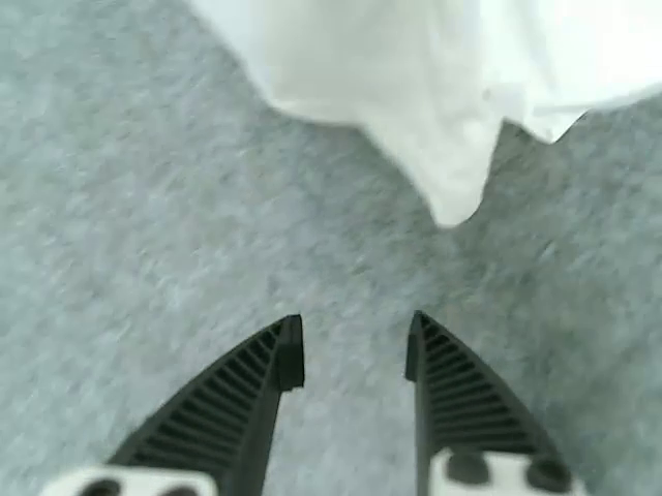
For this photo, is the spot at pixel (388, 228) or the spot at pixel (470, 463) closer to the camera? -> Should be the spot at pixel (470, 463).
What is the depth value of the spot at pixel (438, 45)? No need to be exact. -> 9 in.
depth from camera for the spot at pixel (483, 293)
No need to be exact. -> It's 10 in away.
Out of the spot at pixel (181, 251) and the spot at pixel (515, 74), which is closer in? -> The spot at pixel (515, 74), I think.
Say the depth of the spot at pixel (167, 68). No need to be exact. -> 10 in from the camera.
